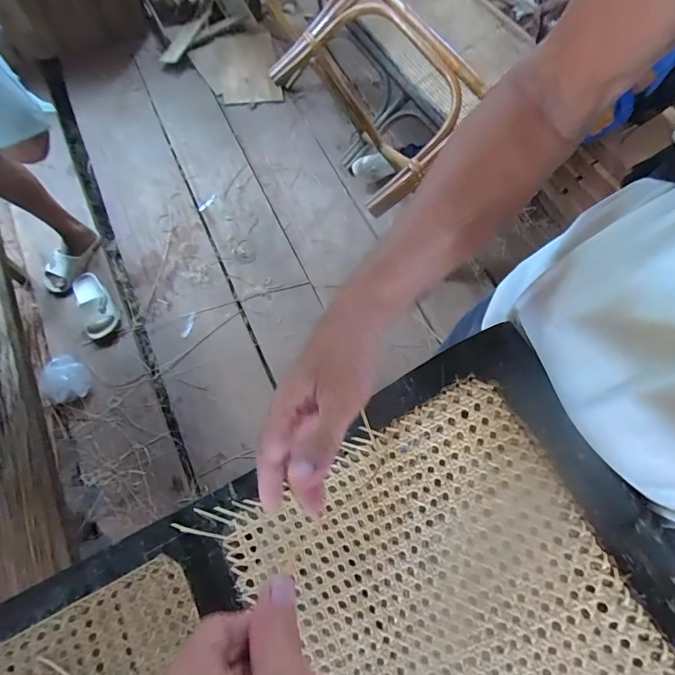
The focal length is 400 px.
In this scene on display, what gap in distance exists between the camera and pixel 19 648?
1.165 feet

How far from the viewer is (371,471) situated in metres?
0.378

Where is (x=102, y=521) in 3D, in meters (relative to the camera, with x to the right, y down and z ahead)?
(-0.611, 0.479, 1.047)

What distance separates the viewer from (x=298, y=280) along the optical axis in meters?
1.382

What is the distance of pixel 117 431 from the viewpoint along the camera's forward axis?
1156 millimetres

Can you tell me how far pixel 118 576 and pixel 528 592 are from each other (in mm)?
366

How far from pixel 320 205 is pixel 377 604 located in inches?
54.20

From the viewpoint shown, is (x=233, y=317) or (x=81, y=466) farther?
(x=233, y=317)

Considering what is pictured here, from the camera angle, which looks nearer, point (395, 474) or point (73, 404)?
point (395, 474)

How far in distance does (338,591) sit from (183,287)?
1175 millimetres

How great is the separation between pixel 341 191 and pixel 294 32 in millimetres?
1147

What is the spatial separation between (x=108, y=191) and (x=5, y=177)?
432 mm

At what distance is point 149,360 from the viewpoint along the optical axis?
1246 millimetres

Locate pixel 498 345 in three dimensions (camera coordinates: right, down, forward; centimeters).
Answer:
(14.5, 0.8, 36.5)

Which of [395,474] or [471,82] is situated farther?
[471,82]

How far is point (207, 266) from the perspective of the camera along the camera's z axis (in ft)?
4.530

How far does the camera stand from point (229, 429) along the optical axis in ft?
3.890

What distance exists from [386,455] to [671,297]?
0.245 meters

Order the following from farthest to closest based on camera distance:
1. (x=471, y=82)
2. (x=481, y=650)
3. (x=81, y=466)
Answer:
1. (x=81, y=466)
2. (x=471, y=82)
3. (x=481, y=650)

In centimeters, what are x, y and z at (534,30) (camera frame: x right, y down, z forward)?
(59.9, -93.3, 122.4)

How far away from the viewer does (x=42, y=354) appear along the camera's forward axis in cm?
119.6

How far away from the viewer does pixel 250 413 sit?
3.981 feet

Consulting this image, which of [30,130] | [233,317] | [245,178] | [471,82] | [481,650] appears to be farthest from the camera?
[245,178]
